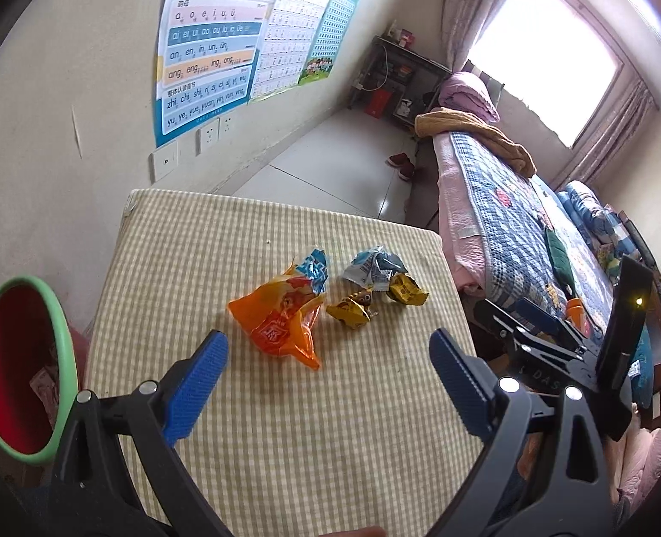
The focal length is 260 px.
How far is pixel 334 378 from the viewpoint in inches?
11.18

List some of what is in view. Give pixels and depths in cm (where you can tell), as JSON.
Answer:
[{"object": "red green-rimmed bin", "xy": [29, 371]}, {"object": "crumpled orange plastic wrapper", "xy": [285, 324], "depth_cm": 26.8}]

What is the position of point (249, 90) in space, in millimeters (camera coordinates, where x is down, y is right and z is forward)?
(-577, -266, 684)

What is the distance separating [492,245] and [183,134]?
0.785 meters

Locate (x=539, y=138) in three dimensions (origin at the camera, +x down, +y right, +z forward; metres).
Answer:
(-1.332, 2.197, 1.819)

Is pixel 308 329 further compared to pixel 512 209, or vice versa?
pixel 512 209

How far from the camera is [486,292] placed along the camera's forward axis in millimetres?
440

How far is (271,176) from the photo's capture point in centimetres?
114.2

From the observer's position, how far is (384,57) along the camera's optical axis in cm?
168.3

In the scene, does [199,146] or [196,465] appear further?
[199,146]

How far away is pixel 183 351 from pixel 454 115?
1.532 meters

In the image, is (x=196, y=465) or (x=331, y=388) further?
(x=331, y=388)

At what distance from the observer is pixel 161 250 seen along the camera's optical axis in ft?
0.961

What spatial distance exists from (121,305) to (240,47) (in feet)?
2.272

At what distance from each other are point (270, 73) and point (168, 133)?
46.7cm

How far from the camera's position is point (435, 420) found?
0.284 meters

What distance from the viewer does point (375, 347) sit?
0.323 metres

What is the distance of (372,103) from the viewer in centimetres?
196.1
